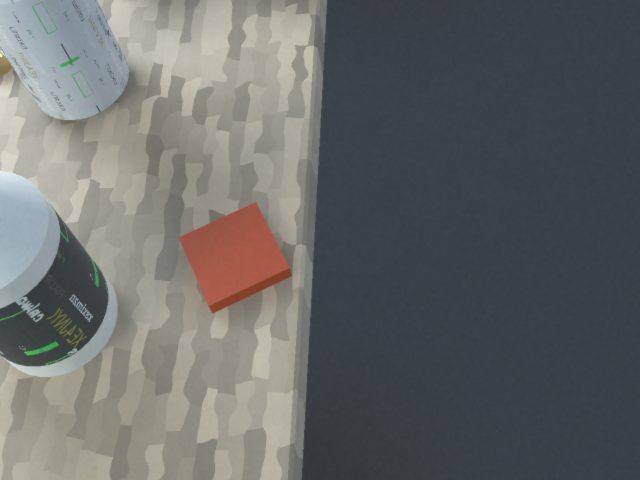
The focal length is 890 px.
- Between the point at (359, 356) and the tile near (235, 257), what's the distance?
- approx. 2.8 feet
- Order the tile near (235, 257) and the point at (452, 33) by distance to the camera: which is closest?
- the tile near (235, 257)
- How far is the point at (360, 2) from me, looking through this camera?
- approx. 5.4 feet
- Say the depth of the point at (359, 356).
- approx. 4.3 feet
- how far apart the point at (592, 83) and the point at (21, 19)
- approx. 3.9 feet
